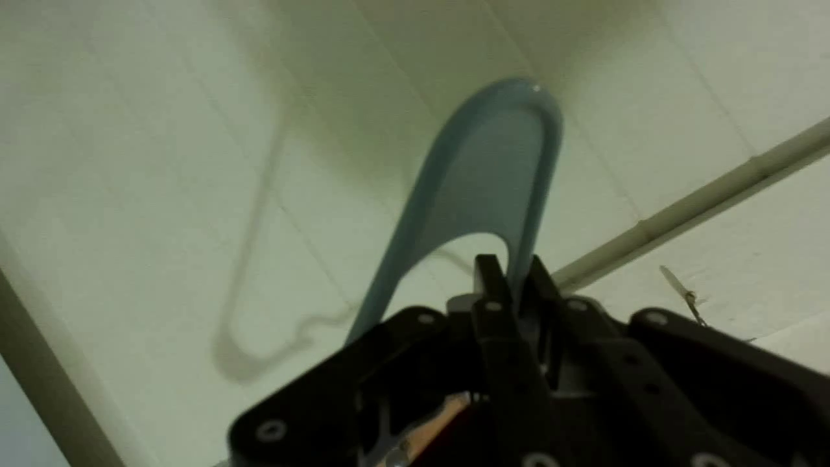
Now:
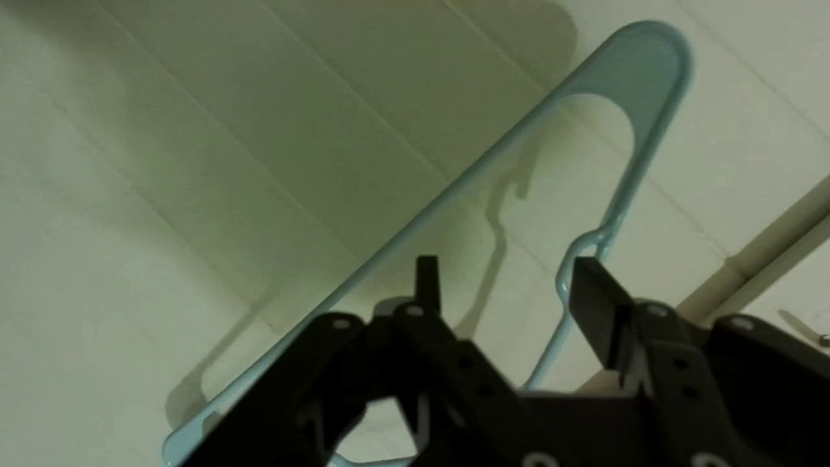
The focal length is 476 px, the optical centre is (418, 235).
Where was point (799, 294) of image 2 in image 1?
[680, 258]
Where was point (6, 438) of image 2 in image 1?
[82, 257]
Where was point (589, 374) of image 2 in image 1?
hidden
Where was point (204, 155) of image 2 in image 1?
[250, 63]
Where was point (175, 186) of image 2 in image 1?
[225, 84]
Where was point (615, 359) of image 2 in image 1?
on the gripper
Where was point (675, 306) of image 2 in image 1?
[590, 251]
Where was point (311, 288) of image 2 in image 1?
[317, 185]
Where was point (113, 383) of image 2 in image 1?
[163, 230]
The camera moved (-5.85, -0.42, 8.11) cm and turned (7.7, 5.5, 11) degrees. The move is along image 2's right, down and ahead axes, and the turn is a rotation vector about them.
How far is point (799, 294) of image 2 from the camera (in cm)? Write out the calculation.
In image 1: (680, 258)
Lens distortion: small
Corrected for the turn = (680, 258) rotated by (-7.7, -5.5, -11) degrees = (631, 275)
Disparity in x = 631 - 799 = -168 px
Pixels from centre = 631 - 418 = 213 px
Depth = (focal length · move right - pixels from centre · move ahead) / disparity = (476 · (-5.85) - 213 · 8.11) / (-168) = (-2784.6 - 1727.43) / (-168) = -4512.03 / (-168) = 26.9 cm
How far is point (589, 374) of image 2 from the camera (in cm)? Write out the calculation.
In image 1: hidden, so can't triangulate
Depth by eye ≈ 31.6 cm
